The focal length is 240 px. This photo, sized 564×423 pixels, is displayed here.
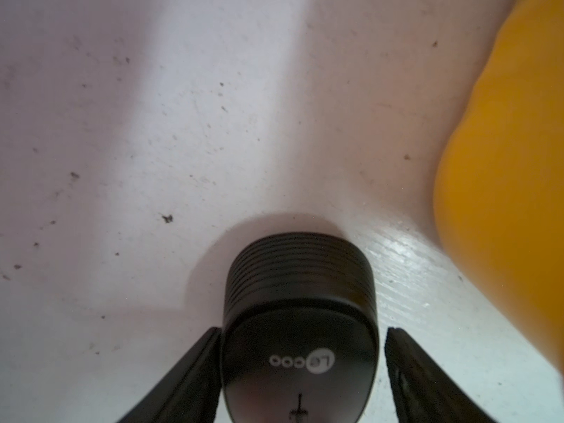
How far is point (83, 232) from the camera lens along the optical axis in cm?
10.0

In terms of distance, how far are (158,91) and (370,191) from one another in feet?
0.27

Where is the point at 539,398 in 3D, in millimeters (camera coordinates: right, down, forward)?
(139, 94, 116)

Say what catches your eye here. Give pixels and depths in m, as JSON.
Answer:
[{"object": "black mouse", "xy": [300, 293], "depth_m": 0.074}]

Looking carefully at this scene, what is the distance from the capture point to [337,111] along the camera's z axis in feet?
0.26

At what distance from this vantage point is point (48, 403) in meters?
0.13

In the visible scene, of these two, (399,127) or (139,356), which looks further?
(139,356)

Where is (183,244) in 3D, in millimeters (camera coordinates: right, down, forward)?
(-39, 12, 99)

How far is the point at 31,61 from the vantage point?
0.273ft

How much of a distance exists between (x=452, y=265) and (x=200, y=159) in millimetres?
111

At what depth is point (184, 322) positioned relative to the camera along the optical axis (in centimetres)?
11.1

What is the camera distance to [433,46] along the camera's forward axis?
73 millimetres

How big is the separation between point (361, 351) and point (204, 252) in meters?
0.07

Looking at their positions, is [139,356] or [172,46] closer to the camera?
[172,46]

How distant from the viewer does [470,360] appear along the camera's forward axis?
0.11m

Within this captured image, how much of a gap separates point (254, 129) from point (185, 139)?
2.5 cm

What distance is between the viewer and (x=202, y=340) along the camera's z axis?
3.52 inches

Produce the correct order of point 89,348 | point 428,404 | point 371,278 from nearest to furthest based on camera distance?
point 428,404 → point 371,278 → point 89,348
